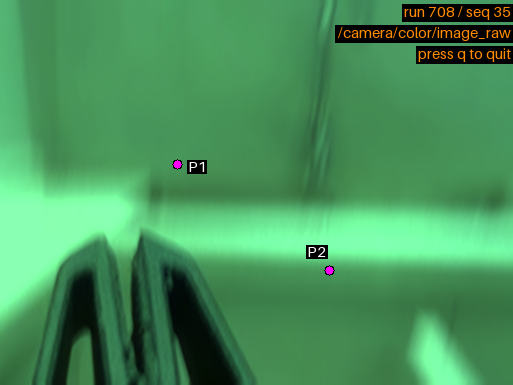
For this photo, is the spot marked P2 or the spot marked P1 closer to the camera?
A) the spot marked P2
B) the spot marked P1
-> A) the spot marked P2
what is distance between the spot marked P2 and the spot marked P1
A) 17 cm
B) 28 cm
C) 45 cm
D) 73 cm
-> D) 73 cm
